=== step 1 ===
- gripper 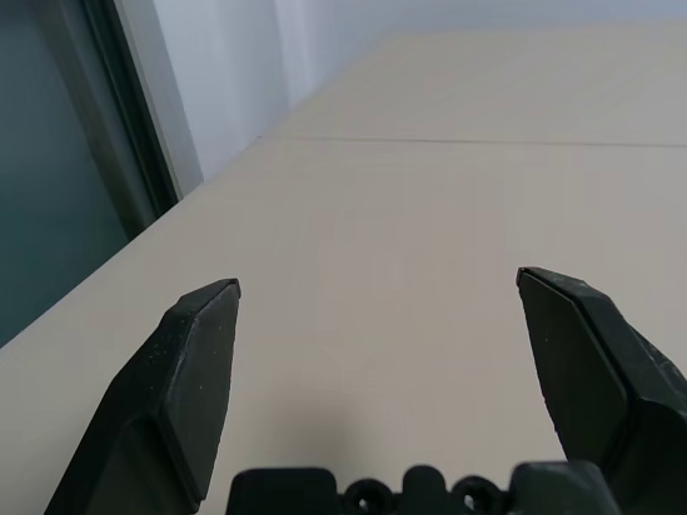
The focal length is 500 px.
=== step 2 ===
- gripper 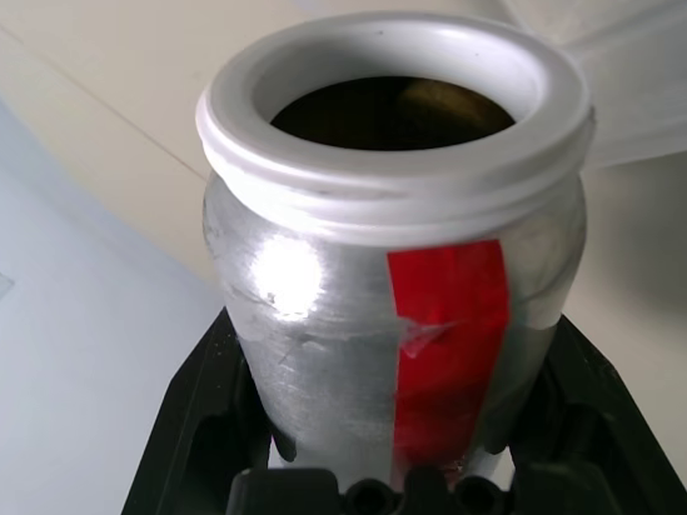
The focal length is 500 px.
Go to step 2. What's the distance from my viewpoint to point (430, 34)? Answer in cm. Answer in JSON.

{"estimate_cm": 7.6}

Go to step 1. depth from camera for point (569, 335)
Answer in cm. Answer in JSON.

{"estimate_cm": 9.8}

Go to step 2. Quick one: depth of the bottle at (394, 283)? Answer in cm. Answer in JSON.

{"estimate_cm": 5.7}

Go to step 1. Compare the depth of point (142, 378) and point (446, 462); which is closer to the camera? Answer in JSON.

{"estimate": "point (142, 378)"}

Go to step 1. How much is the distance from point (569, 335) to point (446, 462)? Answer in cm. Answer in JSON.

{"estimate_cm": 11.8}

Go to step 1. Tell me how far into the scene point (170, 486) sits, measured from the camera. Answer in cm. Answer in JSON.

{"estimate_cm": 8.4}

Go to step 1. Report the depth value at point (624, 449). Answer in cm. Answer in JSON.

{"estimate_cm": 8.1}

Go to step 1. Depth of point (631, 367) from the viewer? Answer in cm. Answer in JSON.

{"estimate_cm": 8.2}

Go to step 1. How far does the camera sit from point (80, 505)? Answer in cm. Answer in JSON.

{"estimate_cm": 6.5}

